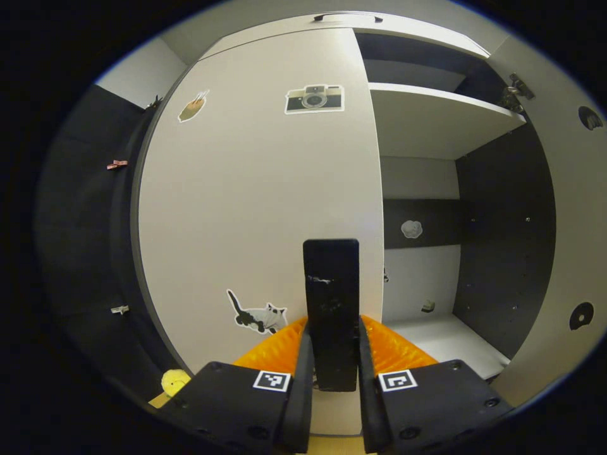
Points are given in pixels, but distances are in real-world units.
how far apart the spot at pixel (245, 306) and the spot at pixel (454, 339)
Answer:
418 mm
Say the depth of the spot at pixel (454, 339).
Answer:
270 mm
From the camera, how far is the spot at pixel (474, 137)?
Answer:
223 mm
